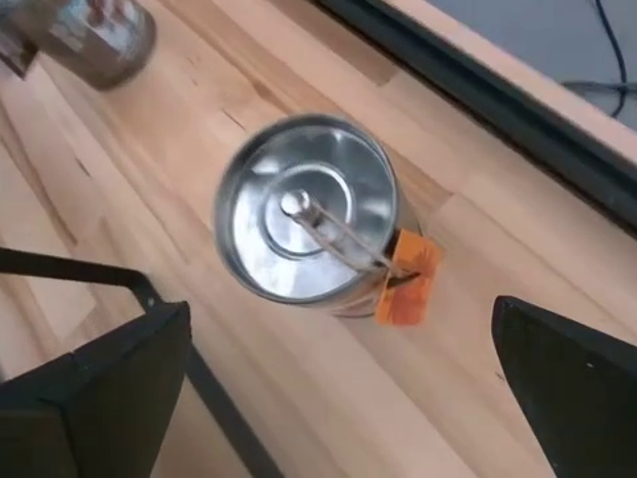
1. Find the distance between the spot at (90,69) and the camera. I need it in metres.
The camera is 0.313 metres from the spot at (90,69).
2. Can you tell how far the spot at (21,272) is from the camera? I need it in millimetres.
Approximately 212 millimetres.
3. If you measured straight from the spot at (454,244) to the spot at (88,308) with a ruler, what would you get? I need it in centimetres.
About 25.0 centimetres.
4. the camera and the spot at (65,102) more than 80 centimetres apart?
No
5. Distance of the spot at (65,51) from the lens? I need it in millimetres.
293 millimetres, roughly.
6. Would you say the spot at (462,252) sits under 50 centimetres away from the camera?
Yes
